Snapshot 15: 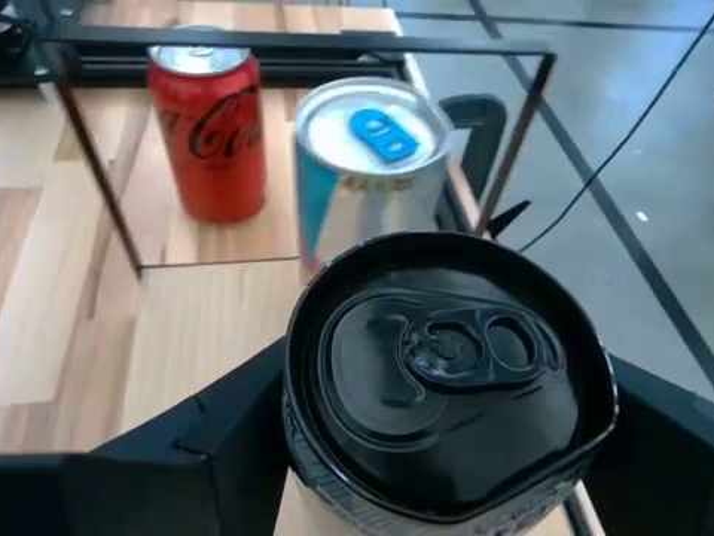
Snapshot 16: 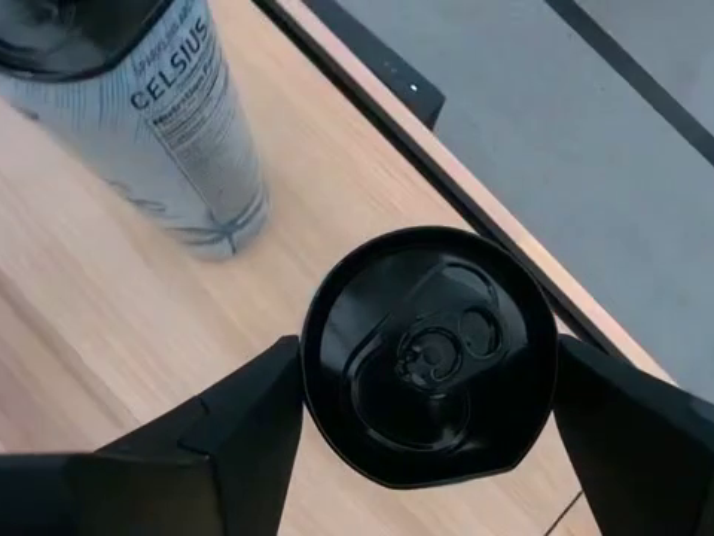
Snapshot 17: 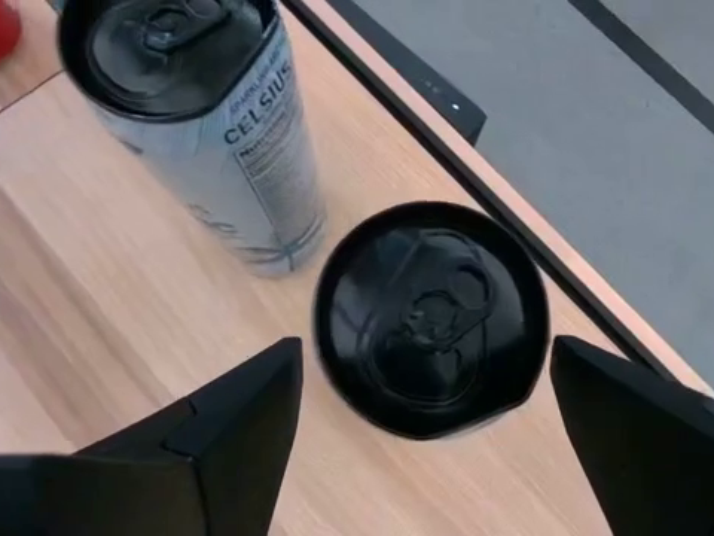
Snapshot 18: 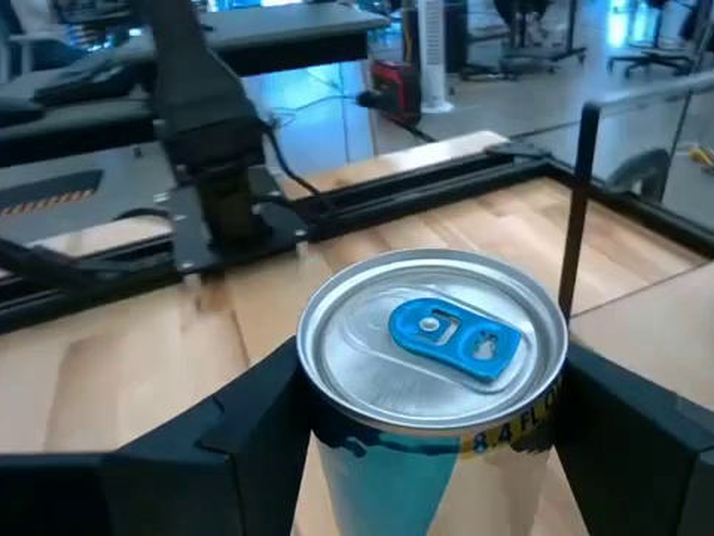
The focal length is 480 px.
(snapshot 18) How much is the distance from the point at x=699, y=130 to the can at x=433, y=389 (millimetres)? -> ~3488 mm.
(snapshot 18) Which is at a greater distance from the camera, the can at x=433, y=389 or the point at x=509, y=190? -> The point at x=509, y=190.
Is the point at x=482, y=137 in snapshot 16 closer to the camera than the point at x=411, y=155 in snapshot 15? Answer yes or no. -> No.
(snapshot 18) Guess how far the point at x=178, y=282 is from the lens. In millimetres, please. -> ~469 mm.
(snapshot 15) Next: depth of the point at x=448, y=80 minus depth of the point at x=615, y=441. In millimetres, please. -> ~2009 mm.
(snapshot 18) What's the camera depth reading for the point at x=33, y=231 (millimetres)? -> ~2519 mm.
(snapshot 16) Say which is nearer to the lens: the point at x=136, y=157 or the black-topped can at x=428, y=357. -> The black-topped can at x=428, y=357.
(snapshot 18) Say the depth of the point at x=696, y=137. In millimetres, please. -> ~2690 mm.
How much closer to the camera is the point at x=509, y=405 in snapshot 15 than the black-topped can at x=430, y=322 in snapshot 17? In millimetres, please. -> 32 mm.
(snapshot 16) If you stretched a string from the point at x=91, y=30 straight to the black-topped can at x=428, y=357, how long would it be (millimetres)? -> ~105 mm.
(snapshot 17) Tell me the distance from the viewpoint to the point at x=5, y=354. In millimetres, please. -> ~305 mm.
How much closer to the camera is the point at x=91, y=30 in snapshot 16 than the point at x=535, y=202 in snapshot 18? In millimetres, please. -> 406 mm.
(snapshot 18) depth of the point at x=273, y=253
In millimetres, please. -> ~480 mm.
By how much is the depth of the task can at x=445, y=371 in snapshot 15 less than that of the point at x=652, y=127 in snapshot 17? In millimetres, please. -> 1193 mm.
